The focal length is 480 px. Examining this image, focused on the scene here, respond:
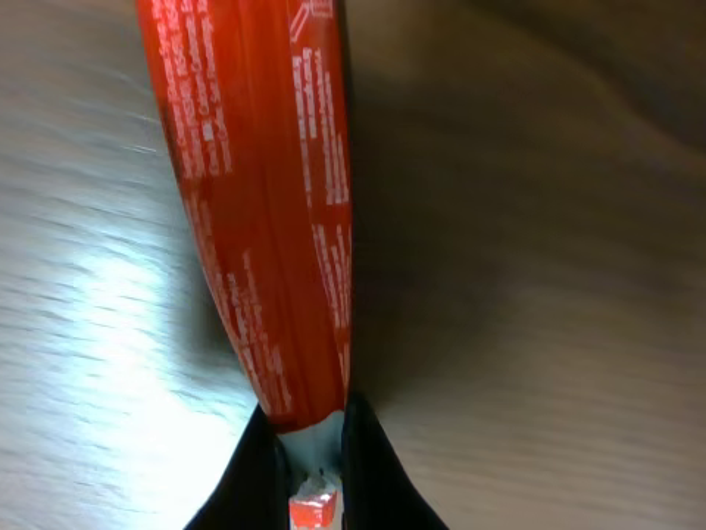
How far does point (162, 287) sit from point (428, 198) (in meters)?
0.052

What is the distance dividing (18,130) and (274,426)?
6.5 centimetres

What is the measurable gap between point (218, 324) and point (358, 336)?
2.7 centimetres

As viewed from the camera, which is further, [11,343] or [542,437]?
[542,437]

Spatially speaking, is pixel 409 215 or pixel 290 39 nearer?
pixel 290 39

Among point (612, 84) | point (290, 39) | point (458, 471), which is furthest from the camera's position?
point (458, 471)

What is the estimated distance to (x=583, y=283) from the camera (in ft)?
0.323

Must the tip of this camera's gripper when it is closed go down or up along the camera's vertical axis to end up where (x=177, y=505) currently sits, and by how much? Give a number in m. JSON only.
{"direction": "down", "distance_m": 0.019}

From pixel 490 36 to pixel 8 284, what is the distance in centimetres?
9.6

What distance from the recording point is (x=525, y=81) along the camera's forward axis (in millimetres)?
84

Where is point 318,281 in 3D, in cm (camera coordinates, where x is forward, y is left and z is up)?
(7.5, 0.6, -0.3)

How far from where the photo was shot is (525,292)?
97mm

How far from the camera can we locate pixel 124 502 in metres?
0.101

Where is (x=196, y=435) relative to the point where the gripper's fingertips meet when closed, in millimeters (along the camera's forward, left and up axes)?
(3, 23, -1)

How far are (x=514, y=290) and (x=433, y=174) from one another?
2.9cm

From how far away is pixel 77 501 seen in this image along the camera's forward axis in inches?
3.90

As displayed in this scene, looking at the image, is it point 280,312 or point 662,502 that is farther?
point 662,502

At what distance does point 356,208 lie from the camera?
0.285 ft

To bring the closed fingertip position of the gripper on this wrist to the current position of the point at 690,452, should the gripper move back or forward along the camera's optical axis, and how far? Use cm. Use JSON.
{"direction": "forward", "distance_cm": 2.3}

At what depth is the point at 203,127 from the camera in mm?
66

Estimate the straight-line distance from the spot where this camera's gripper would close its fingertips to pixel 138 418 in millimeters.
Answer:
34

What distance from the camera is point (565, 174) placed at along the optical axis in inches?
3.56

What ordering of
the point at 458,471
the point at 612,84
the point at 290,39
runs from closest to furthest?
1. the point at 290,39
2. the point at 612,84
3. the point at 458,471

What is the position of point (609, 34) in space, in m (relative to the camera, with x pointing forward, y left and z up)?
(0.083, -0.042, 0.038)

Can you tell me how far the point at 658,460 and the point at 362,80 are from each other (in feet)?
0.355

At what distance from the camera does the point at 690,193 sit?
0.312 feet

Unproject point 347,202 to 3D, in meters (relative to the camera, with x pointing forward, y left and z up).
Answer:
(0.077, 0.001, 0.010)
